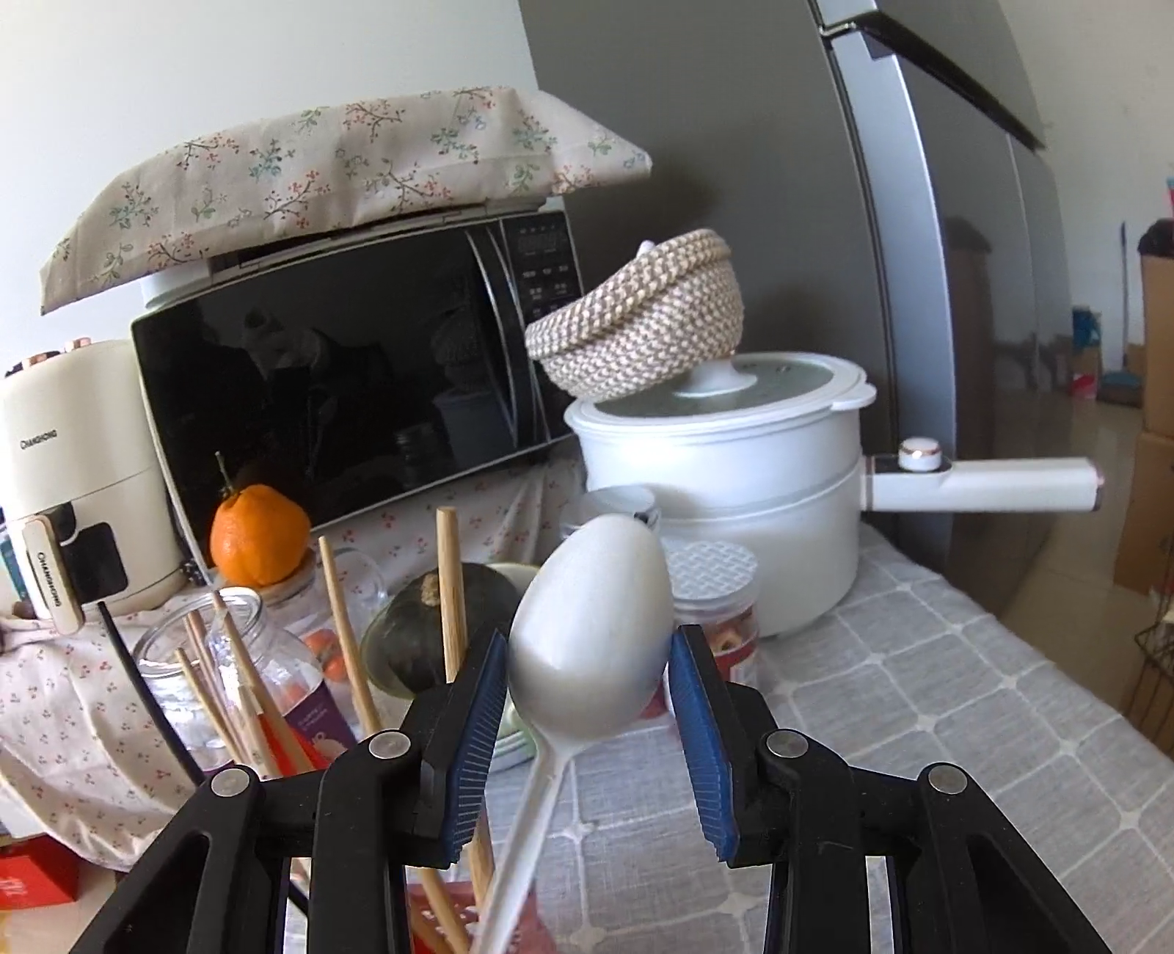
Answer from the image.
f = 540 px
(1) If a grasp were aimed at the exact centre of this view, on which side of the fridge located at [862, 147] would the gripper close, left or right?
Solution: left
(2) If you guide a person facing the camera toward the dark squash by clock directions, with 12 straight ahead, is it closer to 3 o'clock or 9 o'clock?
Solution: 3 o'clock
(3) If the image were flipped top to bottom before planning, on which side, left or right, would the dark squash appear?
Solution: left
